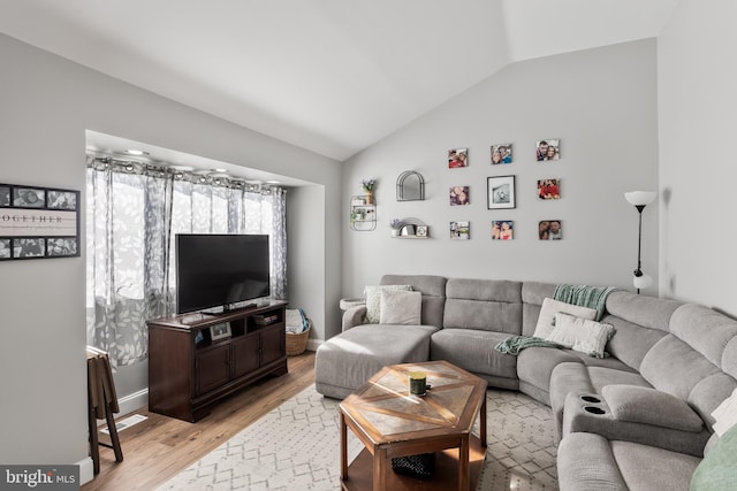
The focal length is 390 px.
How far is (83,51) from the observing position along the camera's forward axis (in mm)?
2180

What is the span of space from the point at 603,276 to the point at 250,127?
3.68 meters

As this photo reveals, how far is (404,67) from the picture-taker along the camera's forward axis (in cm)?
361

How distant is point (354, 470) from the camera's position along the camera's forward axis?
2.25m

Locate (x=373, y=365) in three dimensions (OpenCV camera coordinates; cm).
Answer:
(4, 97, 317)

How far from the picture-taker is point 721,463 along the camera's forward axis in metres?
1.29

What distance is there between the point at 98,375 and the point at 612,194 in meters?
4.48

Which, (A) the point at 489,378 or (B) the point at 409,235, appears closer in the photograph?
(A) the point at 489,378

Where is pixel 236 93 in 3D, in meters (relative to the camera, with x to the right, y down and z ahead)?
(-1.01, -1.17, 3.02)

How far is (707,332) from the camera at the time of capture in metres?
2.17

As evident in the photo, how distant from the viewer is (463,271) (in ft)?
14.8

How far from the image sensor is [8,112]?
194 cm

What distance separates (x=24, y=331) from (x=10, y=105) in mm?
1142

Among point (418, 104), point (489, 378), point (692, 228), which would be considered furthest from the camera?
point (418, 104)

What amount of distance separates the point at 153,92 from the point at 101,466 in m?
2.42

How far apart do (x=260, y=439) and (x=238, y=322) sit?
3.97ft

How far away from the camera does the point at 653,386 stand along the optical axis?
248 cm

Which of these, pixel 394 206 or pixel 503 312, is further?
pixel 394 206

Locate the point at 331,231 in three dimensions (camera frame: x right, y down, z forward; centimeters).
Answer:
(-47, -17, 491)

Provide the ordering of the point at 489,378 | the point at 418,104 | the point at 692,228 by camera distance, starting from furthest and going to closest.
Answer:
1. the point at 418,104
2. the point at 489,378
3. the point at 692,228

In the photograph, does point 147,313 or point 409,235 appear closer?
point 147,313

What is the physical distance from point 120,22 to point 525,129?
3672 millimetres

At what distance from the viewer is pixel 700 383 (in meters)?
1.99
